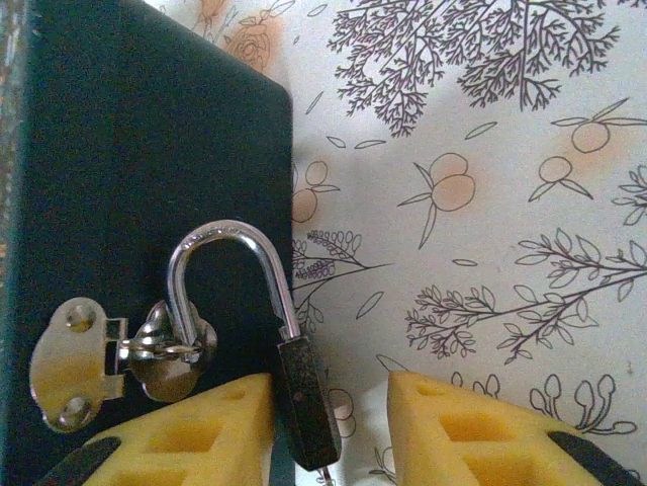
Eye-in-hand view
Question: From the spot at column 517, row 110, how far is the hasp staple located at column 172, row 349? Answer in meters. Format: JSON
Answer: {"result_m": 0.092}

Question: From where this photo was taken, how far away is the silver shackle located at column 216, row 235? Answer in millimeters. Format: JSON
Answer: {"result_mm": 86}

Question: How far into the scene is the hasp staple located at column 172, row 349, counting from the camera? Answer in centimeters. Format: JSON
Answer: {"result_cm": 7.7}

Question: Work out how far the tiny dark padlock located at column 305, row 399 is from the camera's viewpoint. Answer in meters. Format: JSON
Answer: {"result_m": 0.090}

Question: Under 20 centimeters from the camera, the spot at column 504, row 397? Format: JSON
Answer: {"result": true}

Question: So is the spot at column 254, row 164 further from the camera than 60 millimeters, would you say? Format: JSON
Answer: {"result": true}

